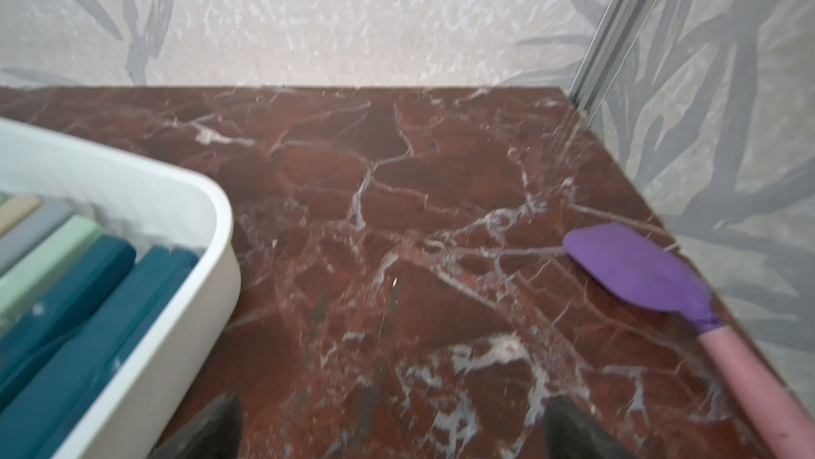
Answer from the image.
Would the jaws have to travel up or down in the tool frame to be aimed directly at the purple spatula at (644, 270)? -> Down
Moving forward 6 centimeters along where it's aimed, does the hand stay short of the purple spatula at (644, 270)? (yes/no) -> Yes
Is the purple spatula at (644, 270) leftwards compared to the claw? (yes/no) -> No
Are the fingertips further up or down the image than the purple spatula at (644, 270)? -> Down
